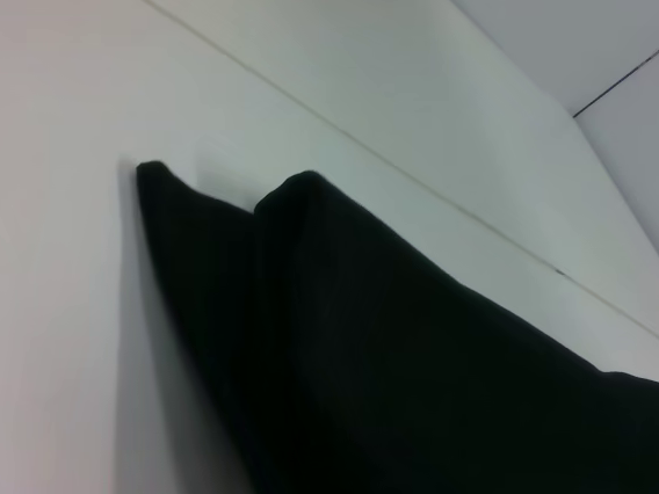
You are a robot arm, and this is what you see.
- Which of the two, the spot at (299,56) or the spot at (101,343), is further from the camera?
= spot at (299,56)
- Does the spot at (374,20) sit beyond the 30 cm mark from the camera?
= yes
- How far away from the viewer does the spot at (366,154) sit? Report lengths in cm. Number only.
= 48.7
